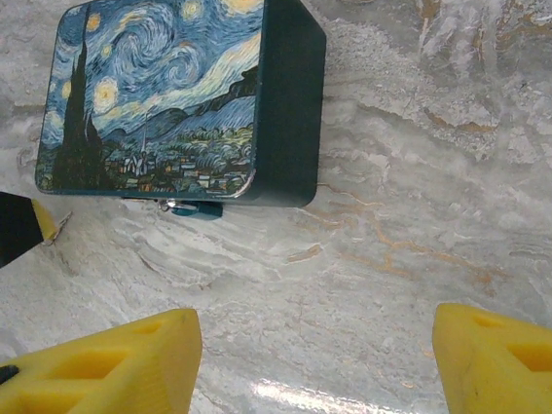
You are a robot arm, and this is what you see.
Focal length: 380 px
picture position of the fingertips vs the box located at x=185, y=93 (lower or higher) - lower
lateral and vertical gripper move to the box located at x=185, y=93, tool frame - left: 2.7 inches / up: 1.0 inches
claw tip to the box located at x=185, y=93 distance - 5.9 inches
